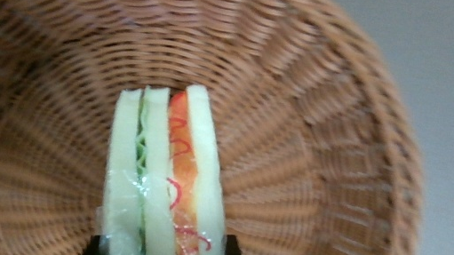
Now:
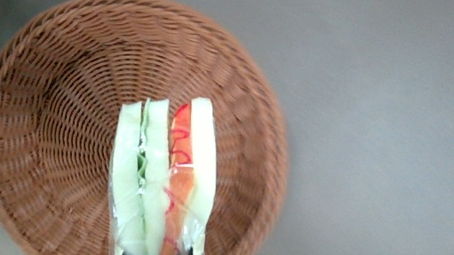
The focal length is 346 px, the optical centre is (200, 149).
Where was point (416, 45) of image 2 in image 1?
out of view
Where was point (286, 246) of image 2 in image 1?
out of view
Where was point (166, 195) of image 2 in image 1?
moved
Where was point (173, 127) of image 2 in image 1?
moved
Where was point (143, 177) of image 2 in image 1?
moved
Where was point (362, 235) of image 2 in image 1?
out of view
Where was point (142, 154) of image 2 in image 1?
moved
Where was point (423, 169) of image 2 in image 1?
out of view
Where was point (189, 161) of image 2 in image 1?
moved
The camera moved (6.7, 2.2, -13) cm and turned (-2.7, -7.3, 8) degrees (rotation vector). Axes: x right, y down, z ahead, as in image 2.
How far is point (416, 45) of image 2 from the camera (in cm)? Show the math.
In image 1: out of view, so can't triangulate
Estimated depth ~ 31.9 cm
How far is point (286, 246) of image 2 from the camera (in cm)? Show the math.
In image 1: out of view, so can't triangulate
Estimated depth ~ 37.9 cm
